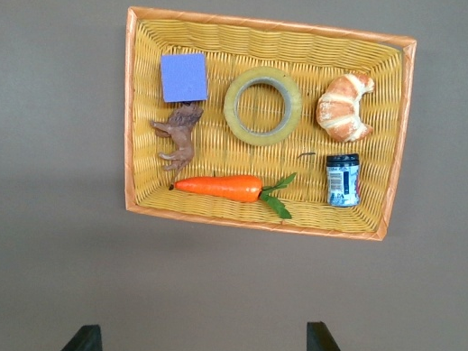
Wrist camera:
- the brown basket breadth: 28.2 cm.
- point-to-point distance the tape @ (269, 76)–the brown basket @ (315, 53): 7.8 cm.
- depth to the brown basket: 49.9 cm.
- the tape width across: 11.3 cm.
